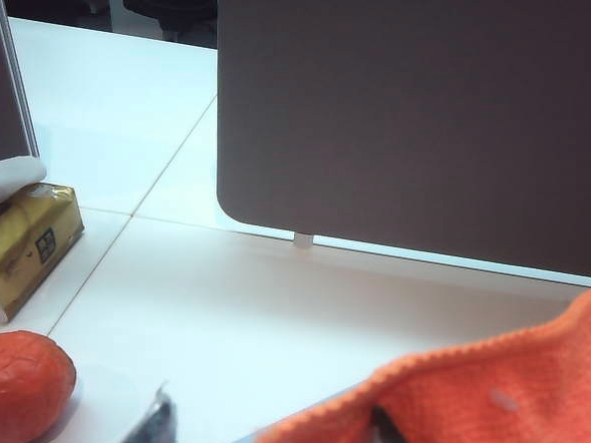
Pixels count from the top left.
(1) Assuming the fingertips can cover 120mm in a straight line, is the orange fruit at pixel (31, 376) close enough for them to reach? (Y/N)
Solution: N
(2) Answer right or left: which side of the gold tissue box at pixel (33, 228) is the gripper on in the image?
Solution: right
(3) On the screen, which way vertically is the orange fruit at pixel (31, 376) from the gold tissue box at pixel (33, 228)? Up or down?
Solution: down
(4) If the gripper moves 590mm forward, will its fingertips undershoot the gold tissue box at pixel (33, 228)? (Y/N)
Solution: N
